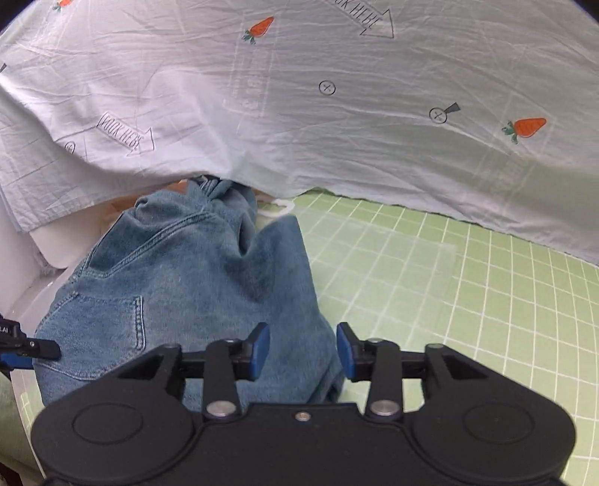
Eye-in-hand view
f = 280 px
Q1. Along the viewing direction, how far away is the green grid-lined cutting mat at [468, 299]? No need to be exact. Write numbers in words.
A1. twenty-nine centimetres

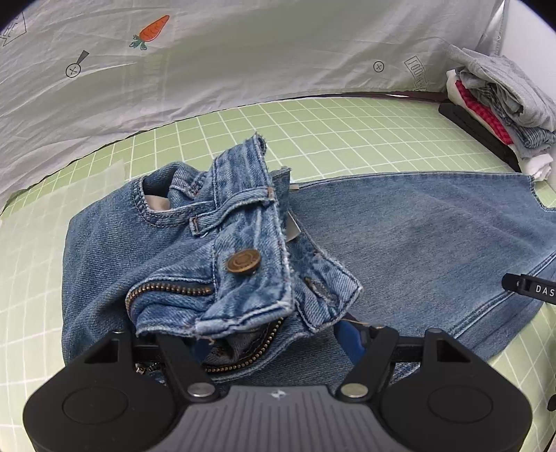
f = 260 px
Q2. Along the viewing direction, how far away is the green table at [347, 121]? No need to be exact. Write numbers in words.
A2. thirty-nine centimetres

